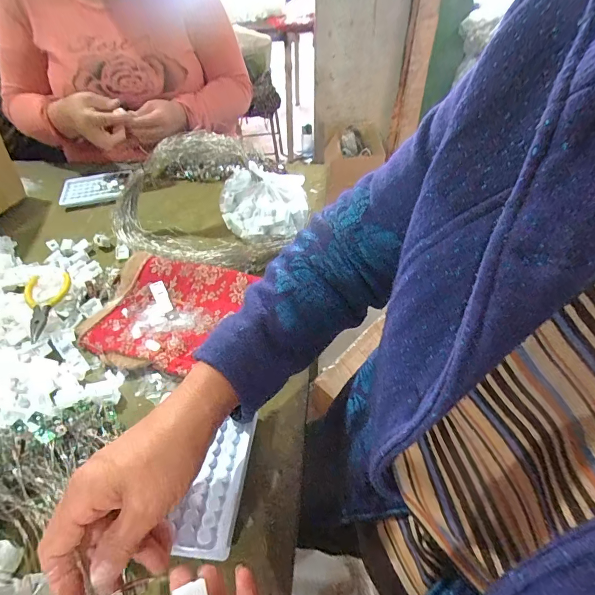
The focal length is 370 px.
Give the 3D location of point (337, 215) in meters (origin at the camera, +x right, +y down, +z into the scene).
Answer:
(0.036, -0.074, 0.334)

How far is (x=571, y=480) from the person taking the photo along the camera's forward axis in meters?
0.19

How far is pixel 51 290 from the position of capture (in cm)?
51.1

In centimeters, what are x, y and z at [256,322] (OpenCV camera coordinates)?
(-3.2, 1.9, 28.9)

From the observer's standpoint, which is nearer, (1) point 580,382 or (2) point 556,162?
(2) point 556,162

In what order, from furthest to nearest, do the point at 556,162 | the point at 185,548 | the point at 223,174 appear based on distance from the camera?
the point at 223,174, the point at 185,548, the point at 556,162

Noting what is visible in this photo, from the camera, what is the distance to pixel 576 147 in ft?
0.47

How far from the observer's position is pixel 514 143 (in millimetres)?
193

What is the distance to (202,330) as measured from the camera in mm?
457

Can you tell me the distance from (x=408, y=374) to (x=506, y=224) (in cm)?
11.2

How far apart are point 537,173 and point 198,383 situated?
228 millimetres

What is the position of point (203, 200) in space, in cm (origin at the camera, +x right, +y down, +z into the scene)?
(-18.1, -18.8, 71.9)

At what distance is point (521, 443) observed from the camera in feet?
0.72

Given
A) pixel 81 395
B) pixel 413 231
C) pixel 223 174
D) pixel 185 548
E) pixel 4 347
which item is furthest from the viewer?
pixel 223 174

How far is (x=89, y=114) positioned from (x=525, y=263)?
0.79m

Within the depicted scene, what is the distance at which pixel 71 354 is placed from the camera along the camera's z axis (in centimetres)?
44.9

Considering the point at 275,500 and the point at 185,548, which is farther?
the point at 275,500

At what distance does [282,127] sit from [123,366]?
6.865 ft

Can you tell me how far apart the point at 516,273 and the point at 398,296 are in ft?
0.30

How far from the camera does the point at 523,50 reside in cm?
18.6

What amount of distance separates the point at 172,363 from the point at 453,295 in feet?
1.02

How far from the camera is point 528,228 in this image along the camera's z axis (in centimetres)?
15.7
